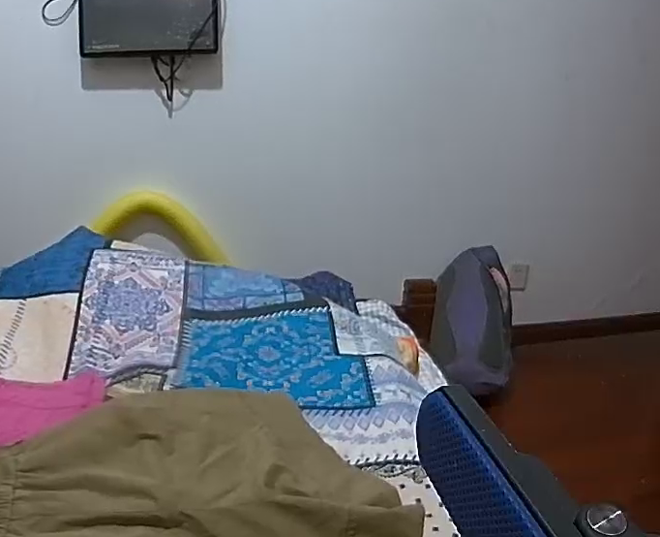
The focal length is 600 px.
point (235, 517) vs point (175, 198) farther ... Point (175, 198)
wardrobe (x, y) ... Can't see any wardrobe
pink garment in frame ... Y
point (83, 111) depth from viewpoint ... 159 cm
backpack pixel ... (473, 321)
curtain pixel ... Curtain not found
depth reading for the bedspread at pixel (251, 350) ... 82 cm
